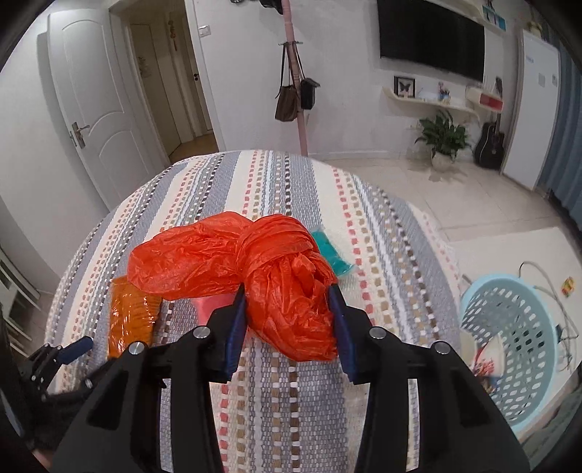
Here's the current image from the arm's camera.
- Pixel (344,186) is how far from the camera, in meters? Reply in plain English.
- Along the camera's viewing axis, pixel (344,186) is 0.278 m out.
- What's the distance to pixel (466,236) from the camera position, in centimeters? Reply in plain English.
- Looking through the camera, pixel (466,236) is about 108.7 cm away.
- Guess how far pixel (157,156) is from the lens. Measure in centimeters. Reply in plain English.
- Pixel (157,156) appears at a camera distance of 195.5 cm.
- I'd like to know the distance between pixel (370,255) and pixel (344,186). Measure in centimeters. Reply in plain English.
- A string stretched from pixel (370,255) to pixel (344,186) would measure 10.8 cm.
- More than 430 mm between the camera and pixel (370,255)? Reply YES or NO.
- NO.
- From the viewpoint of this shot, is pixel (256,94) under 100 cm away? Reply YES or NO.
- NO.
